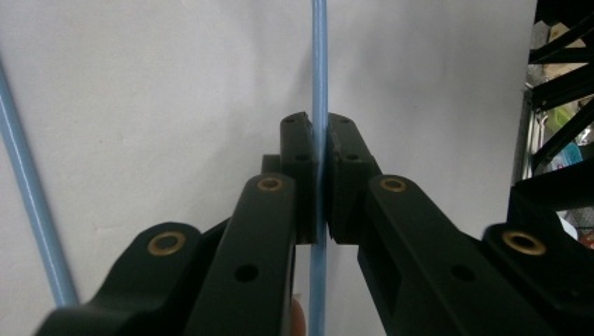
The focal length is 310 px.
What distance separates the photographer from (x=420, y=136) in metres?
0.14

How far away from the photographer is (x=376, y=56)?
14.3 cm

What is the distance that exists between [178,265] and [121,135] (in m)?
0.06

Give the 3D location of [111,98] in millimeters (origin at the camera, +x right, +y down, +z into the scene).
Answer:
(-61, -23, 99)

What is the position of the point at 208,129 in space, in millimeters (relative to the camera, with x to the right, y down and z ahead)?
(-32, -14, 108)

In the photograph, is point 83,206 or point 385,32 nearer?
point 83,206

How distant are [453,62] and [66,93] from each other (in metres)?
0.17

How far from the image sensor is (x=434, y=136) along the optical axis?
14.3 centimetres

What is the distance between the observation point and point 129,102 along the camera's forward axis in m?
0.10

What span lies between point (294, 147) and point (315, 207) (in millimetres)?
19

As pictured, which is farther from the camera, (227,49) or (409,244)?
(227,49)

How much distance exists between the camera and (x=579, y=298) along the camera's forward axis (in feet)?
0.16

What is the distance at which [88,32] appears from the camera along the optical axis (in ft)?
0.33

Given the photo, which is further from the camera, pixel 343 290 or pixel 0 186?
pixel 343 290

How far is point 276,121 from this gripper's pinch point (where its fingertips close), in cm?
2.1

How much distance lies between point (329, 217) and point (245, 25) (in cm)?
8.5

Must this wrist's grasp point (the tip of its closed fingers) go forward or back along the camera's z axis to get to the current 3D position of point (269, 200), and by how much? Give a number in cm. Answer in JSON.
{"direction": "back", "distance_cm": 3.6}

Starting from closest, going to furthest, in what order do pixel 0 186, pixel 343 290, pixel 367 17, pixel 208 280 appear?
pixel 208 280
pixel 0 186
pixel 343 290
pixel 367 17

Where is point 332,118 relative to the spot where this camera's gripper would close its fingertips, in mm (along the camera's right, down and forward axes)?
(8, -13, -1)

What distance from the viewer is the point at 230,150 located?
4.29 inches

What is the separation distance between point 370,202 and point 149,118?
0.254 feet

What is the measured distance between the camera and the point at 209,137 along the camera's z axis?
107mm

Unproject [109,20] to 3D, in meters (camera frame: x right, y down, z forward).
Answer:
(-0.065, -0.052, 0.105)

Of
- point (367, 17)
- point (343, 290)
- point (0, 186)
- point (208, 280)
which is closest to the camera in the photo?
point (208, 280)

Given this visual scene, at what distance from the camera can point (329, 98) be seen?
0.421 feet

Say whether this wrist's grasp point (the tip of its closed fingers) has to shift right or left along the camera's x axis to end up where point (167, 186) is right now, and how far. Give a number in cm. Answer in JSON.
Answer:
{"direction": "left", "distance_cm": 4.7}

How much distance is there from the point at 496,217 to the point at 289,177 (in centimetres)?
11.9
